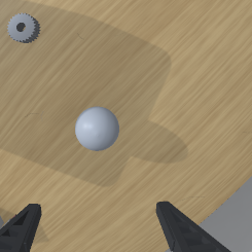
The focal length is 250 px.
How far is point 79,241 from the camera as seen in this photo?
0.28 m

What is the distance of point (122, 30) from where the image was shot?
225mm

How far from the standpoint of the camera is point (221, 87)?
0.25 m

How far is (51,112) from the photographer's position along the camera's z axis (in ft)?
0.78

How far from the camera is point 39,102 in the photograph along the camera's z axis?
0.765ft

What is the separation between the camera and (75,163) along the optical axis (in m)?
0.25

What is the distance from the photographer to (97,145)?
0.692 feet

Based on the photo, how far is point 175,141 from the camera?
10.13 inches

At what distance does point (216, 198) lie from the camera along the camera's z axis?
28.1 cm
